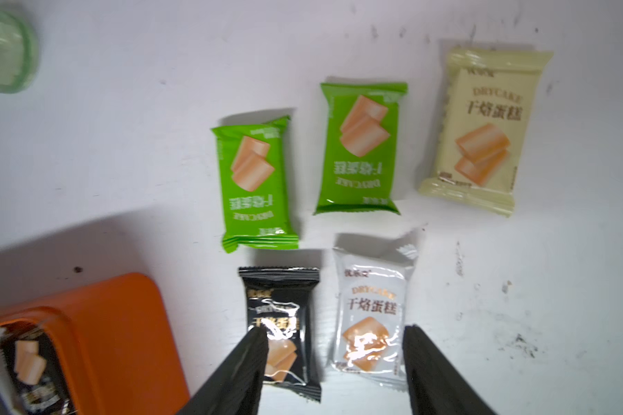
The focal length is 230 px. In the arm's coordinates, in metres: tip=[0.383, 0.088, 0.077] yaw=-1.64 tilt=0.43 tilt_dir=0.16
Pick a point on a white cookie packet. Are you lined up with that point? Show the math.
White cookie packet: pixel (368, 353)
Going straight down, the gripper lands at: (342, 288)
Error right in the image ≈ 0.017 m
Error up in the image ≈ -0.039 m
Image right, in the arm's axes = (cos(yaw), sin(yaw)) = (cos(-1.64), sin(-1.64)) = (-0.069, -0.998)
Image up, in the arm's axes = (-sin(yaw), cos(yaw)) = (0.998, -0.069)
Move = error right × image right + error up × image up = 0.017 × (-0.069, -0.998) + (-0.039) × (0.998, -0.069) = (-0.040, -0.014) m
Goal = tip + move = (0.383, 0.088) + (-0.040, -0.014) = (0.343, 0.074) m
Length of the move = √((-0.040)² + (-0.014)²) = 0.042 m
Lined up (within 0.02 m)? 0.042 ≥ 0.02, so no
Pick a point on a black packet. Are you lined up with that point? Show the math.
Black packet: pixel (278, 287)
Going straight down, the gripper lands at: (342, 288)
Error right in the image ≈ -0.042 m
Error up in the image ≈ -0.002 m
Image right, in the arm's axes = (cos(yaw), sin(yaw)) = (cos(-1.64), sin(-1.64)) = (-0.069, -0.998)
Image up, in the arm's axes = (-sin(yaw), cos(yaw)) = (0.998, -0.069)
Move = error right × image right + error up × image up = -0.042 × (-0.069, -0.998) + (-0.002) × (0.998, -0.069) = (0.001, 0.042) m
Goal = tip + move = (0.383, 0.088) + (0.001, 0.042) = (0.384, 0.130) m
Length of the move = √(0.001² + 0.042²) = 0.042 m
Lined up (within 0.02 m)? 0.042 ≥ 0.02, so no
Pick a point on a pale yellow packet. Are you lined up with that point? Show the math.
Pale yellow packet: pixel (495, 78)
Going straight down, the gripper lands at: (342, 288)
Error right in the image ≈ 0.086 m
Error up in the image ≈ 0.116 m
Image right, in the arm's axes = (cos(yaw), sin(yaw)) = (cos(-1.64), sin(-1.64)) = (-0.069, -0.998)
Image up, in the arm's axes = (-sin(yaw), cos(yaw)) = (0.998, -0.069)
Move = error right × image right + error up × image up = 0.086 × (-0.069, -0.998) + 0.116 × (0.998, -0.069) = (0.110, -0.094) m
Goal = tip + move = (0.383, 0.088) + (0.110, -0.094) = (0.493, -0.006) m
Length of the move = √(0.110² + (-0.094)²) = 0.145 m
Lined up (within 0.02 m)? 0.145 ≥ 0.02, so no
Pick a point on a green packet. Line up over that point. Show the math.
Green packet: pixel (363, 114)
Going straight down, the gripper lands at: (342, 288)
Error right in the image ≈ 0.013 m
Error up in the image ≈ 0.100 m
Image right, in the arm's axes = (cos(yaw), sin(yaw)) = (cos(-1.64), sin(-1.64)) = (-0.069, -0.998)
Image up, in the arm's axes = (-sin(yaw), cos(yaw)) = (0.998, -0.069)
Move = error right × image right + error up × image up = 0.013 × (-0.069, -0.998) + 0.100 × (0.998, -0.069) = (0.099, -0.020) m
Goal = tip + move = (0.383, 0.088) + (0.099, -0.020) = (0.482, 0.068) m
Length of the move = √(0.099² + (-0.020)²) = 0.101 m
Lined up to begin with (within 0.02 m)? 0.101 ≥ 0.02, so no
